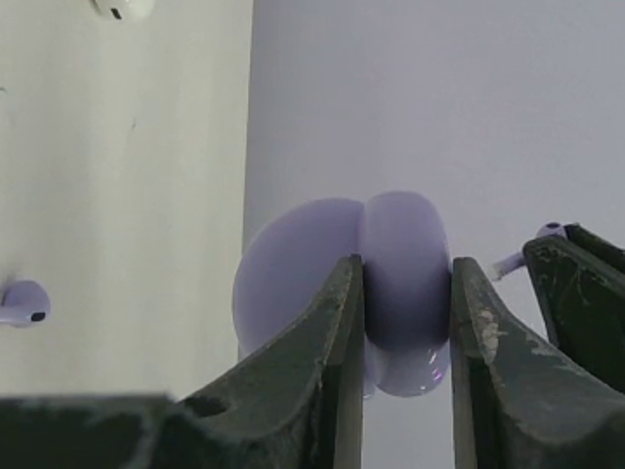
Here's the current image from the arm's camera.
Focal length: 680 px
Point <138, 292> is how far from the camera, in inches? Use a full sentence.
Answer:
In this image, the depth of point <138, 292> is roughly 16 inches.
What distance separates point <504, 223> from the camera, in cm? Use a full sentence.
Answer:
The z-distance from the camera to point <504, 223> is 78 centimetres.
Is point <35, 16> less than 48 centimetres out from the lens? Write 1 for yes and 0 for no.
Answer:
1
